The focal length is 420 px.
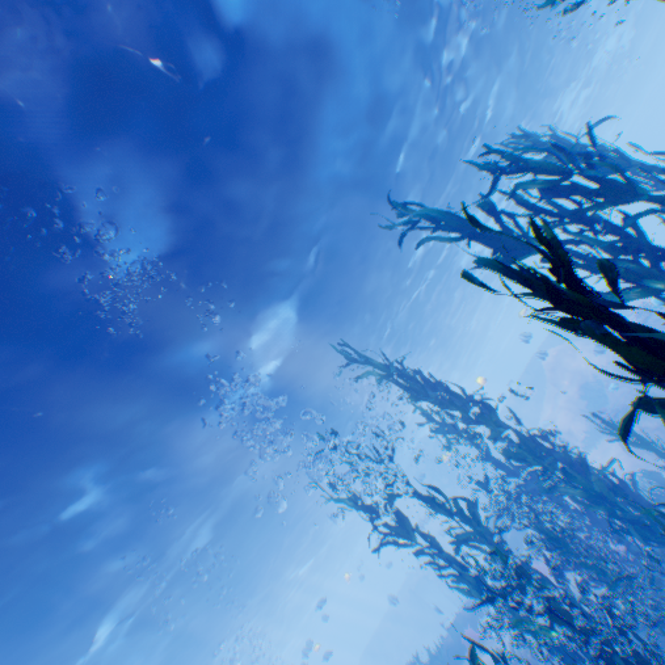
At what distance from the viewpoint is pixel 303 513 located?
27.2 m

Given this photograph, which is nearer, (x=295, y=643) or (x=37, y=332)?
(x=37, y=332)

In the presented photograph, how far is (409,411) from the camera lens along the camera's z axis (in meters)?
38.2

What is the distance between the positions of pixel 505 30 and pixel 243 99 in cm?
1341

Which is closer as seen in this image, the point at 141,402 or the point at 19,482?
the point at 19,482

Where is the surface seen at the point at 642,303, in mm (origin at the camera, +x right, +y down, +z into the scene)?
(15252, -1464, 21457)

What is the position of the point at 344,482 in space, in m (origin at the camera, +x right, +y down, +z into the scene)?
(0.78, 11.13, 31.76)

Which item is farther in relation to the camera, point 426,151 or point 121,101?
point 426,151

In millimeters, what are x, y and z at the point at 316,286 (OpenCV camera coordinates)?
(-583, -1602, 14434)

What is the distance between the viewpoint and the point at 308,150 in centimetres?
1071

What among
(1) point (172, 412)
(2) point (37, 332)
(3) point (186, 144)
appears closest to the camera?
(2) point (37, 332)

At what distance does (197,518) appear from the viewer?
627 inches

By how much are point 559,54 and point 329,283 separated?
19.3 m

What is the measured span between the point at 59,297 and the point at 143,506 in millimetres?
8057

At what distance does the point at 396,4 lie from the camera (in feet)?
34.8

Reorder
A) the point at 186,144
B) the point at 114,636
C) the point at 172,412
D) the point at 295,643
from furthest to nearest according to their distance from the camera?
the point at 295,643 > the point at 114,636 > the point at 172,412 > the point at 186,144

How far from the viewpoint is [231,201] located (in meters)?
9.49

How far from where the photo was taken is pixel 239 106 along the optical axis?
841 cm

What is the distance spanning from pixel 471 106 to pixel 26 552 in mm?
20728

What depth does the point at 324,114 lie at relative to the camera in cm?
1051

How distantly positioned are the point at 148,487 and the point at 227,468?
149 inches

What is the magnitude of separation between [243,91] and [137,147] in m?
2.57

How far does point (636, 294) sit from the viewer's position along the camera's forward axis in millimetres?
5471
